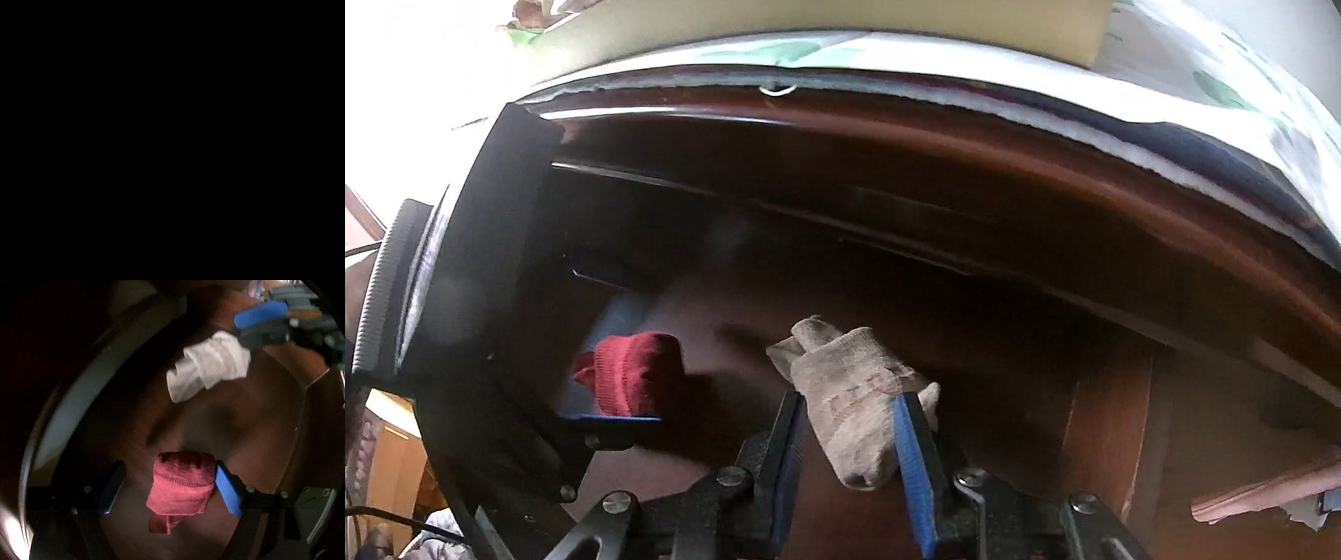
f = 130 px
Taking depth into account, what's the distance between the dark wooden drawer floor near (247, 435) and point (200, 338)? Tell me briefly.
It comes to 15.1 cm.
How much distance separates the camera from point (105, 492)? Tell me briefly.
Roughly 7.4 cm from the viewpoint.
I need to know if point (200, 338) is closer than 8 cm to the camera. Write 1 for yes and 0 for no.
0
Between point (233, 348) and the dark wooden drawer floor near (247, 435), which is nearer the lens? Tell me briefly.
Closer: point (233, 348)
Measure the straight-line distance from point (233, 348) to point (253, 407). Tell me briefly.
Close to 7.6 cm.
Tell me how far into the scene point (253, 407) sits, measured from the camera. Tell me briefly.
Maybe 13.2 cm.
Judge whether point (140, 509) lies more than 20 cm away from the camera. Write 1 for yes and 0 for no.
0
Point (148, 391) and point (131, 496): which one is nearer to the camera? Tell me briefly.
Point (131, 496) is closer to the camera.
